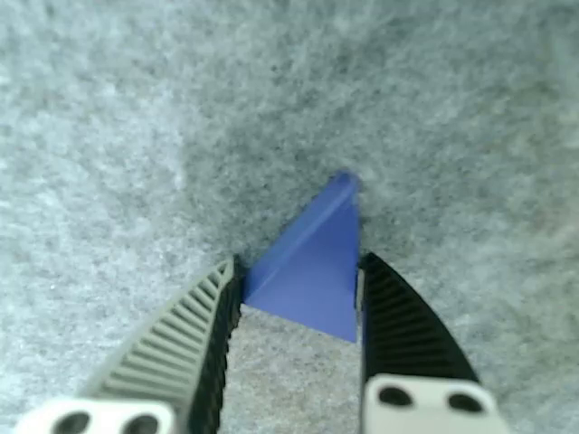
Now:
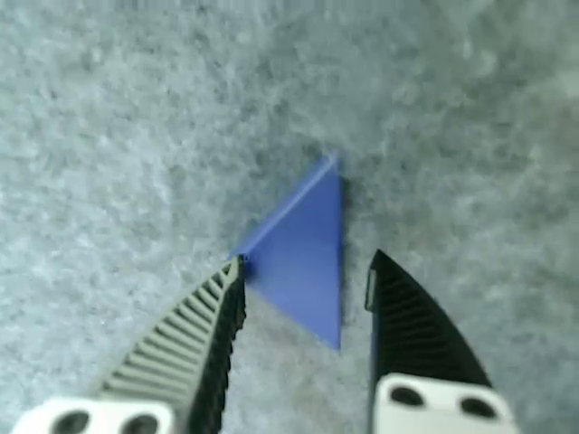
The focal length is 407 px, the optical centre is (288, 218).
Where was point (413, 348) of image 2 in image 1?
on the gripper
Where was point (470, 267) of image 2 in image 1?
[458, 294]
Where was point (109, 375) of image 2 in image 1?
on the gripper
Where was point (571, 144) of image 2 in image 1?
out of view
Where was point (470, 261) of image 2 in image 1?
[460, 289]
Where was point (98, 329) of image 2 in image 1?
[33, 287]
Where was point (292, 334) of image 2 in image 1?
[262, 323]
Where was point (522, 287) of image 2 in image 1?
[492, 317]
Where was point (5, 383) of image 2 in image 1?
out of view
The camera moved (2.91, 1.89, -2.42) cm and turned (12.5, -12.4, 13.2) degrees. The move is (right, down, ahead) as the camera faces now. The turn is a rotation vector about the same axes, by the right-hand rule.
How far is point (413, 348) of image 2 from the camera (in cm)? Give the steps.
Same point in image 1: it moves with the camera, so can't triangulate
Depth by eye ≈ 8.7 cm
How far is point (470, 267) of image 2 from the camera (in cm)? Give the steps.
Same point in image 1: (458, 294)
Lens distortion: small
Corrected for the turn = (458, 294) rotated by (-12.5, 12.4, -13.2) degrees = (616, 346)
Shift in x = 616 − 470 = 146 px
Pixels from centre = 616 − 288 = 328 px
Depth = (focal length × move right − pixels from centre × move ahead) ÷ shift = (407 × 2.91 − 328 × (-2.42)) ÷ 146 = (1184.37 − (-793.76)) ÷ 146 = 1978.13 ÷ 146 = 13.5 cm
